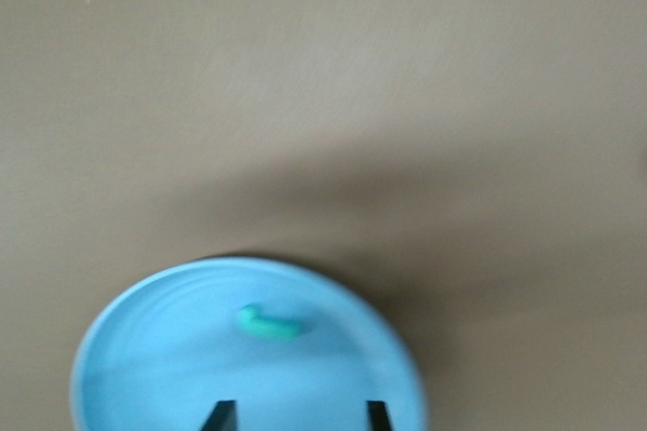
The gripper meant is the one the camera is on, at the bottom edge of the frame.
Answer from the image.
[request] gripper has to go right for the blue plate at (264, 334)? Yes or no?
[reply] No.
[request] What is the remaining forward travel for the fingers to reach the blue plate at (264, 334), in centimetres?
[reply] ~7.2 centimetres.
